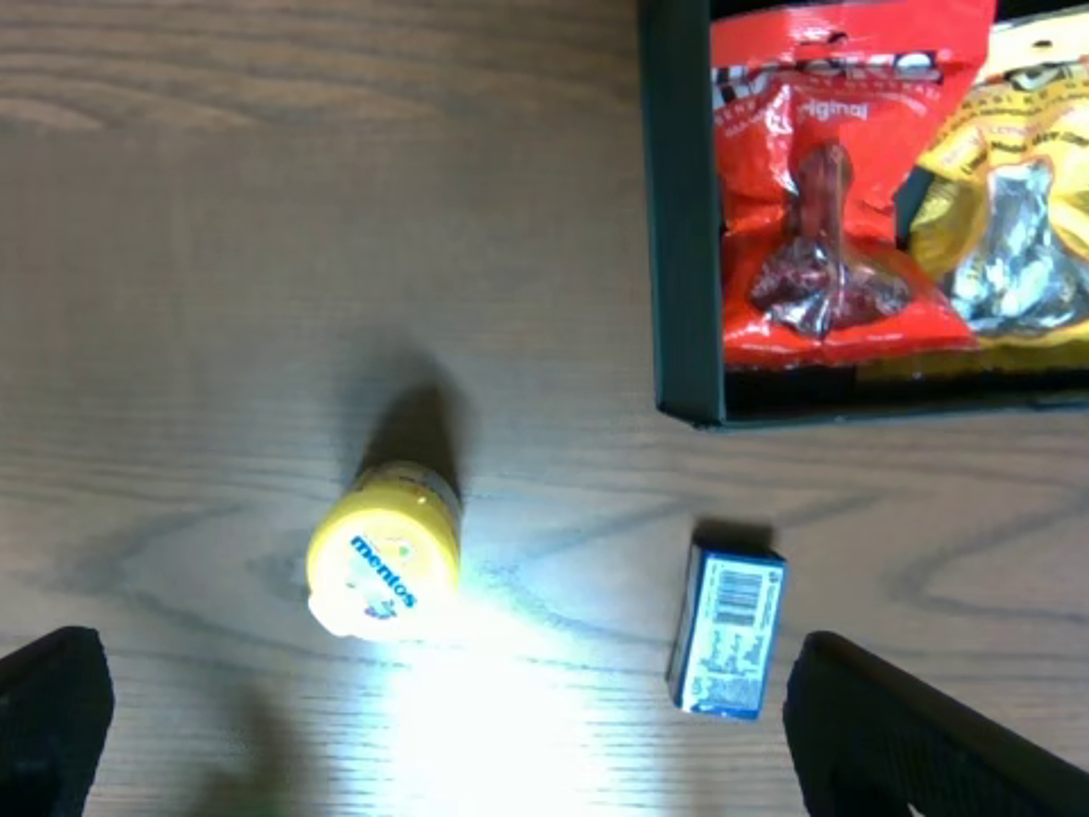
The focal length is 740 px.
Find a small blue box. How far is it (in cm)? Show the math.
Location: (736, 579)
Edge pixels: (711, 713), (740, 555)
Size in the image = sqrt((740 - 711)**2 + (713 - 555)**2) = 161 px
True size ~ 7.5 cm
Distance = focal length * true size / size in the image = 740 * 7.5 / 161 = 34.5 cm
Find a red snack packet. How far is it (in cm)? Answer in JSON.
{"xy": [840, 76], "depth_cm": 28.2}
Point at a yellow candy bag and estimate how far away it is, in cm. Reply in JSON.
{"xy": [1058, 112], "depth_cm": 27.2}
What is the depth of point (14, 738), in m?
0.079
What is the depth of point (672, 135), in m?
0.300
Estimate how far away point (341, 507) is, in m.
0.270
